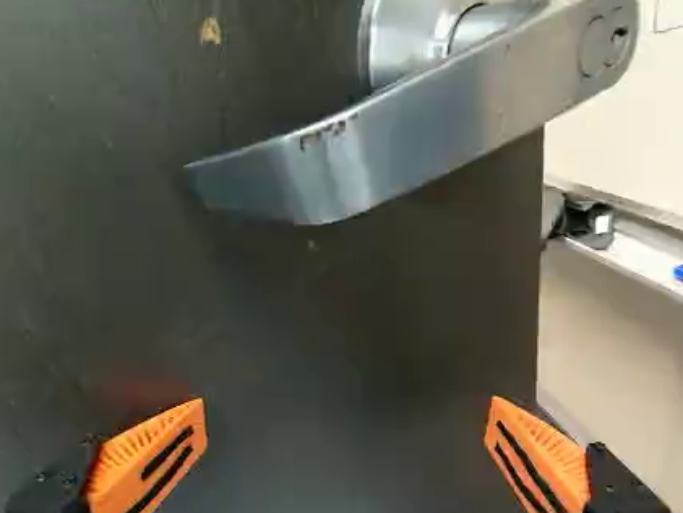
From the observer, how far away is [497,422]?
0.167m

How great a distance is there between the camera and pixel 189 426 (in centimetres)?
15.1

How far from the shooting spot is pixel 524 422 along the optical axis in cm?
14.7

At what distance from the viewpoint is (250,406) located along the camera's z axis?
0.576 feet
